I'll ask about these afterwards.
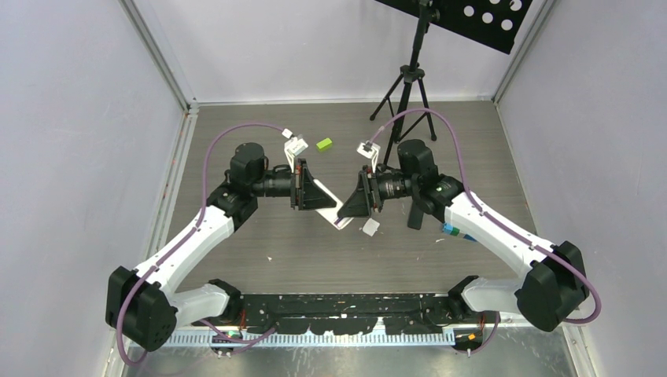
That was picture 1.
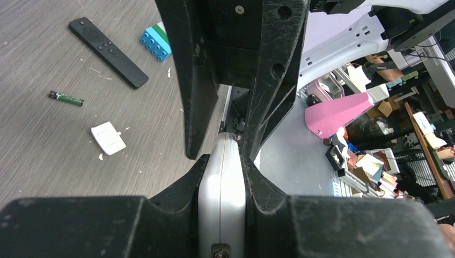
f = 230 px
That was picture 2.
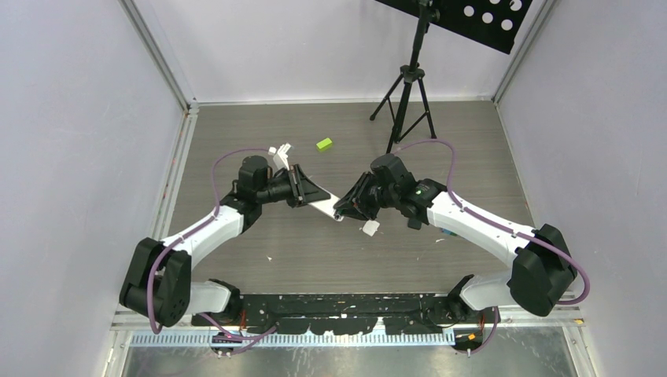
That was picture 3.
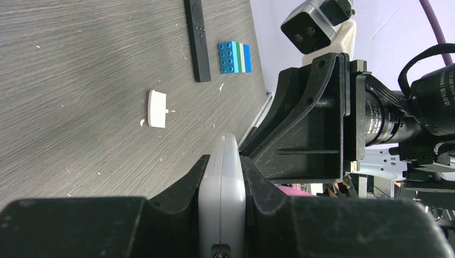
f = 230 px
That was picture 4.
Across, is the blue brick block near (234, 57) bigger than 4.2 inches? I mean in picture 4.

no

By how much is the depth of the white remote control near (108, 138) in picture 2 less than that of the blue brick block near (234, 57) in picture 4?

4.8 inches

